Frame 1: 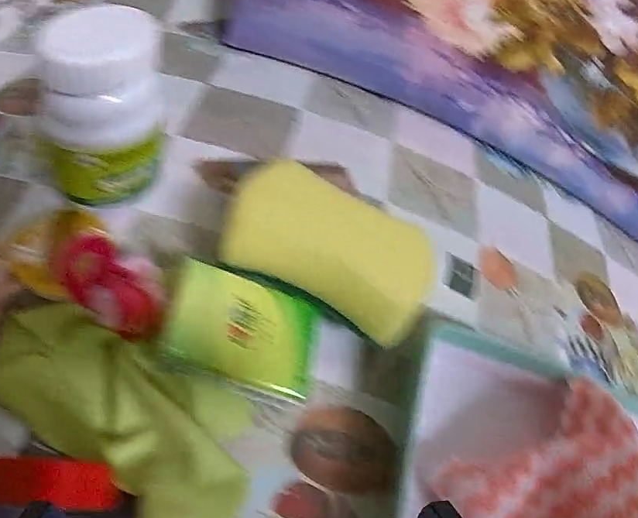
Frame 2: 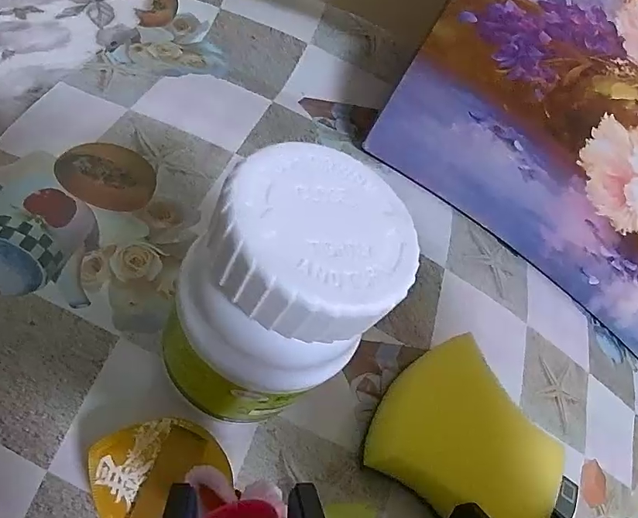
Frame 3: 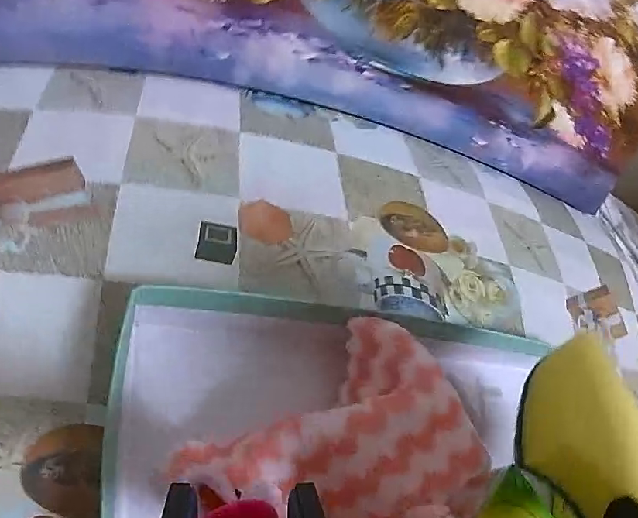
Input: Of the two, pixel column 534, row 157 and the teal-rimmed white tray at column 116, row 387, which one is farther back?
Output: pixel column 534, row 157
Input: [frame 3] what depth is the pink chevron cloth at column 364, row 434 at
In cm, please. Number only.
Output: 16.1
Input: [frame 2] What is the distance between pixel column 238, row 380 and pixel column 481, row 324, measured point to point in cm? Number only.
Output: 17.8
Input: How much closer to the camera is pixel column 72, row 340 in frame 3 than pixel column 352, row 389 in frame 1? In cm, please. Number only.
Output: 3.4
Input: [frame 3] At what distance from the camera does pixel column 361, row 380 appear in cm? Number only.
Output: 20.2
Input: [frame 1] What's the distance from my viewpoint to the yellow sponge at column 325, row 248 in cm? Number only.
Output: 20.6
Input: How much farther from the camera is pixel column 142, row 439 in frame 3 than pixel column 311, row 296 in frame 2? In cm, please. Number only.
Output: 7.1
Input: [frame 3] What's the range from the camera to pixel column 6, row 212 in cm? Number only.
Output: 20.8
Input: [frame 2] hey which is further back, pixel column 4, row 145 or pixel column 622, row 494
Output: pixel column 622, row 494
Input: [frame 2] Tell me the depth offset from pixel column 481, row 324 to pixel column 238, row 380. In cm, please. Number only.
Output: -13.4
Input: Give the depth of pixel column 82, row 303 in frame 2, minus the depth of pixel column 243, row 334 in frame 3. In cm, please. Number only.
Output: -3.0
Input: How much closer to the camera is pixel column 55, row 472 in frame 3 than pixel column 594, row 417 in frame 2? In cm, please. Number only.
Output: 11.8
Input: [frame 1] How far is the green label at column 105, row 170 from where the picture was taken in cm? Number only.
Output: 19.7
